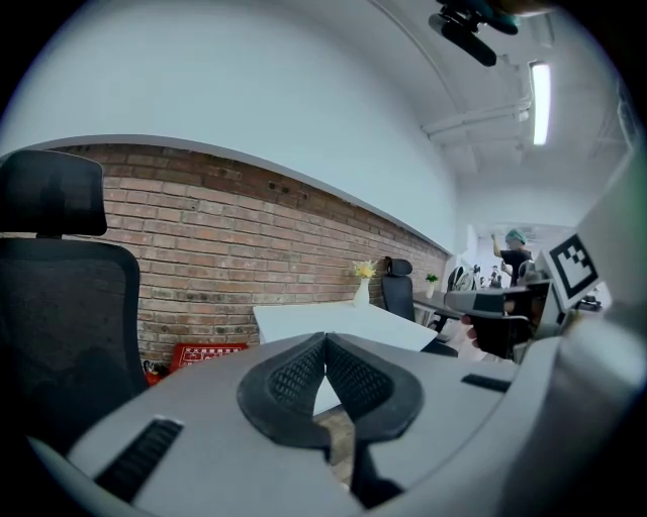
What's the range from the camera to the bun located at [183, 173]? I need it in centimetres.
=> Can't see any bun.
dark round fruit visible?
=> No.
